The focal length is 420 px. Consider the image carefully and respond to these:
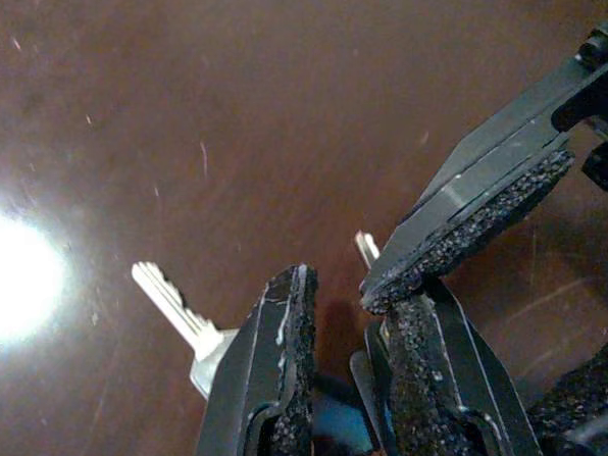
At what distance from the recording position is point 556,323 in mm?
167

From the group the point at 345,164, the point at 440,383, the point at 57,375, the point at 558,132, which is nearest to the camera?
the point at 440,383

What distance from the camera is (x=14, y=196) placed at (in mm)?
143

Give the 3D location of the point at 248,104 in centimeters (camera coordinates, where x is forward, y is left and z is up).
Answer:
(16.5, 2.2, 4.9)

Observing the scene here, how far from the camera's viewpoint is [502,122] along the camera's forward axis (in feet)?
0.333

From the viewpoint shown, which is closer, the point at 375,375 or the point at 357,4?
the point at 375,375

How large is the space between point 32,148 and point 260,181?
8.3cm

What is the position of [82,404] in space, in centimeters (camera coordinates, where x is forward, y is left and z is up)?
(12.6, 6.8, -5.4)

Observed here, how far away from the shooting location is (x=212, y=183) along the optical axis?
0.153 meters

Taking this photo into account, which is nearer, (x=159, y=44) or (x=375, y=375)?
(x=375, y=375)

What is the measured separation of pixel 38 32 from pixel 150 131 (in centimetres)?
6.1

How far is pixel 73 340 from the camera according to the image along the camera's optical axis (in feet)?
0.432

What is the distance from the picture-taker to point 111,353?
13.2 cm

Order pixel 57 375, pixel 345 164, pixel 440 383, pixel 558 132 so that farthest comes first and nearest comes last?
pixel 345 164, pixel 57 375, pixel 558 132, pixel 440 383

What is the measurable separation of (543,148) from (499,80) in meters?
0.113

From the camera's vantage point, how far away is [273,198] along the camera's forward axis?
155 millimetres

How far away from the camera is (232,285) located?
14.3 centimetres

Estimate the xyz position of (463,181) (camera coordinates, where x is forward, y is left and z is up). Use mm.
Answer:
(95, -36, 11)

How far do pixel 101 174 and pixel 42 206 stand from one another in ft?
0.072

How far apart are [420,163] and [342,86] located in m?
0.046

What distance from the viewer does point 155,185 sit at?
0.493 ft

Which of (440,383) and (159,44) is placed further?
(159,44)

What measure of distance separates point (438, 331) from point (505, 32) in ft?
0.570
